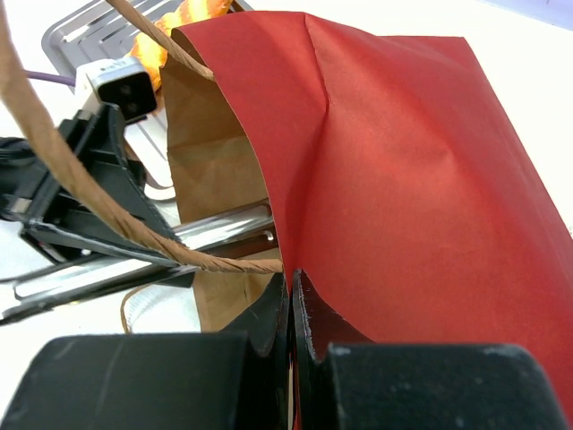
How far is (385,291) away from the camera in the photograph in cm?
16.1

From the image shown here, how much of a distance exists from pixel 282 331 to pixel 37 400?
5.7 cm

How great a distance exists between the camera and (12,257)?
0.389 meters

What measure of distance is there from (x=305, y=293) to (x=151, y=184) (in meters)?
0.334

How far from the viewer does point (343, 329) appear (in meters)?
0.085

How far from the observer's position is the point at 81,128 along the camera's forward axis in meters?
0.236

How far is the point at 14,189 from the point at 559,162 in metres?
0.501

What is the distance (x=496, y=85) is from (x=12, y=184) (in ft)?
1.609

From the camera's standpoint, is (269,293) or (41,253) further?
(41,253)

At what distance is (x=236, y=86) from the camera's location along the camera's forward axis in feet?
0.506

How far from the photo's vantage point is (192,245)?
214mm

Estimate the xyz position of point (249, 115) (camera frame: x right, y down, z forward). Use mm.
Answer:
(-19, -45, 148)

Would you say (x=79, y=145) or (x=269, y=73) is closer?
(x=269, y=73)

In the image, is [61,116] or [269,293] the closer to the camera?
[269,293]

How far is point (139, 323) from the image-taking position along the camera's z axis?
35.9 centimetres

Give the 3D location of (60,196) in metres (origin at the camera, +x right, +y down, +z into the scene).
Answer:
(-0.136, -0.014, 0.203)

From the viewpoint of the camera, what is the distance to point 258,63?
16.9 centimetres

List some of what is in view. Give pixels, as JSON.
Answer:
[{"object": "twine handle", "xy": [107, 205]}]
